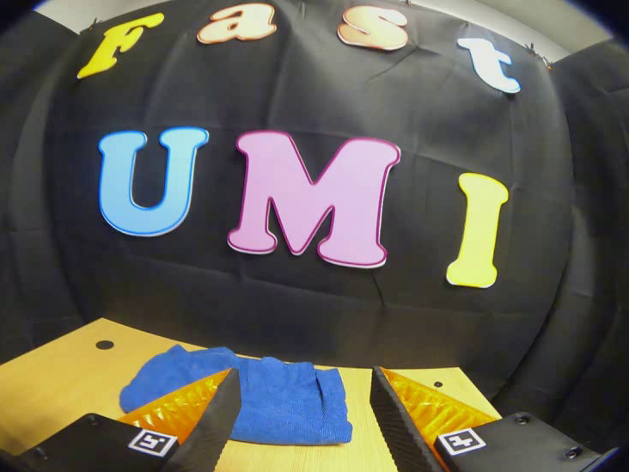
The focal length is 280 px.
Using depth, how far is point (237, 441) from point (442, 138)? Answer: 32.2 inches
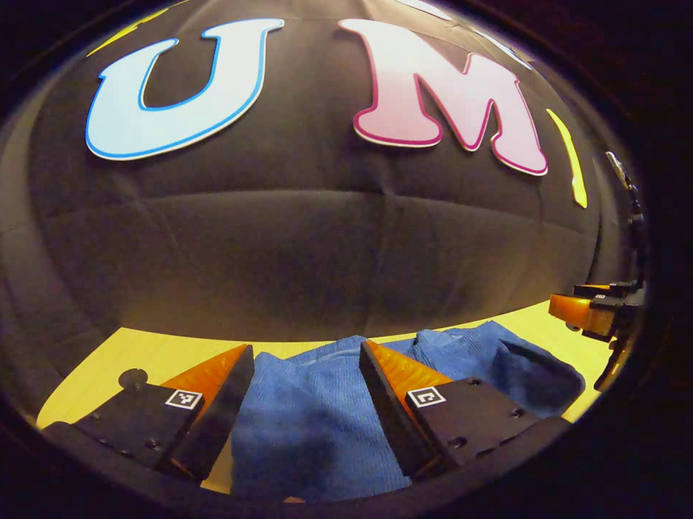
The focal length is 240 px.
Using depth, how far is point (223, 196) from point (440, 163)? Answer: 11.1 inches
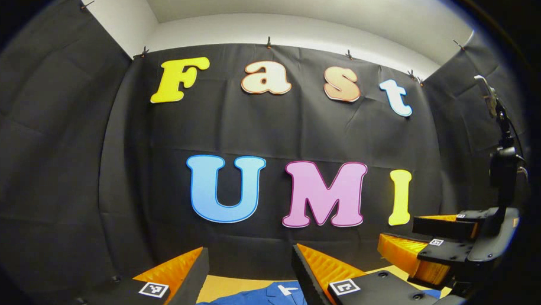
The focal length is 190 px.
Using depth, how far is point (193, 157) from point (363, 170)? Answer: 30.7 inches
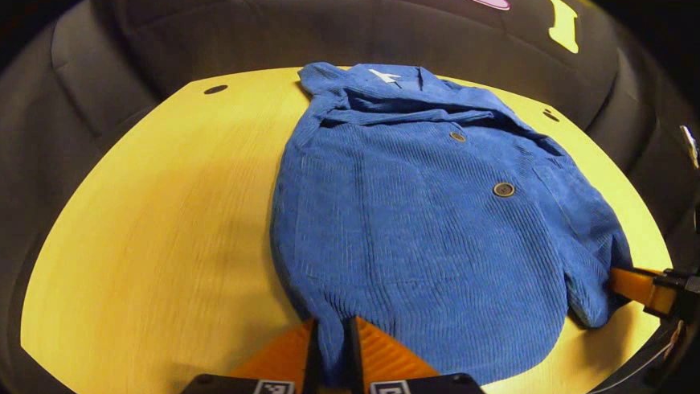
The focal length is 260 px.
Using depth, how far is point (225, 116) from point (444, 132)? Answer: 13.1 inches
